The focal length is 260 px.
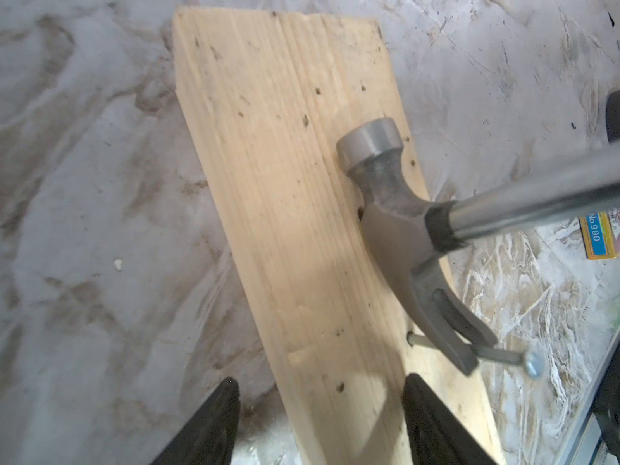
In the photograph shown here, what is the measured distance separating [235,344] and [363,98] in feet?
0.350

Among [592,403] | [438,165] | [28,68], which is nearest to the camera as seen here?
[28,68]

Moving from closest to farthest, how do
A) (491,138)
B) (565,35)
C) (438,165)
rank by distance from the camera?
(438,165) < (491,138) < (565,35)

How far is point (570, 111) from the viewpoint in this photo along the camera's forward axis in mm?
262

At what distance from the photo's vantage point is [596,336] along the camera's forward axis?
0.239 meters

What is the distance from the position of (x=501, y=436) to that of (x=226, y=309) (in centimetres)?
20.4

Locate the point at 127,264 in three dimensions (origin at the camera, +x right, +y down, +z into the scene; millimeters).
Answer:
(-67, 11, 98)

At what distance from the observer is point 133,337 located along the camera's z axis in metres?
0.096

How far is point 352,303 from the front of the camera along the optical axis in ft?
0.286

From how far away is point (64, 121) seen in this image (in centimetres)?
9.6

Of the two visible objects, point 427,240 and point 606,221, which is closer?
point 427,240

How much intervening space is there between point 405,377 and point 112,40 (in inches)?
6.35

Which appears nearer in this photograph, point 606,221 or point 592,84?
point 606,221

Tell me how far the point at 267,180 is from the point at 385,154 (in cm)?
3.9

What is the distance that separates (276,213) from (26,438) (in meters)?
0.101

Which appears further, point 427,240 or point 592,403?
point 592,403

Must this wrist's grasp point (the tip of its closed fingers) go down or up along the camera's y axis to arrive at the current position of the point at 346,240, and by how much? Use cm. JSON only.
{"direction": "up", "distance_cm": 5.1}

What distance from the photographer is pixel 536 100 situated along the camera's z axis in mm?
235

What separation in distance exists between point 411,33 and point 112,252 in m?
0.205

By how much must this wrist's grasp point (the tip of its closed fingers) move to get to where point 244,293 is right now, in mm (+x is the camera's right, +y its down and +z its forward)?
(-31, -29, 19)

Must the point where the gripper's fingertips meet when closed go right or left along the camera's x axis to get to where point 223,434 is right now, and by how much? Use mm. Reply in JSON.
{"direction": "left", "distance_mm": 30}

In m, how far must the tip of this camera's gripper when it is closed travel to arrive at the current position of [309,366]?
0.020

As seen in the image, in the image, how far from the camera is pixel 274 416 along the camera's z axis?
111mm

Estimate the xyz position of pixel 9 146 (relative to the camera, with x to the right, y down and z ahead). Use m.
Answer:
(-0.097, -0.026, 0.089)

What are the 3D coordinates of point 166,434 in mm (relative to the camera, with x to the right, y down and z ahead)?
(-53, 70, 96)

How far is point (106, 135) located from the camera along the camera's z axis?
100 mm

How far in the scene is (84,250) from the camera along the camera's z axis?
3.68 inches
